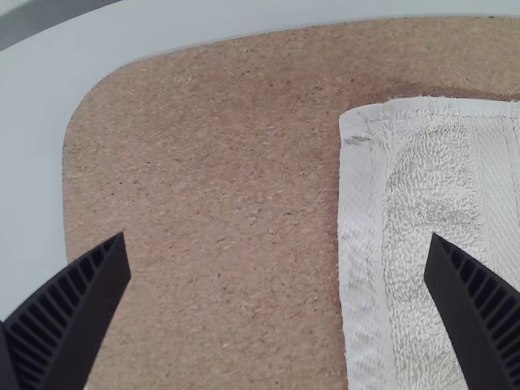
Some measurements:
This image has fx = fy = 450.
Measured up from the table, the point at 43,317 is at 0.088 meters.
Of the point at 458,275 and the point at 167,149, the point at 167,149 is lower.
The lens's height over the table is 0.173 meters.
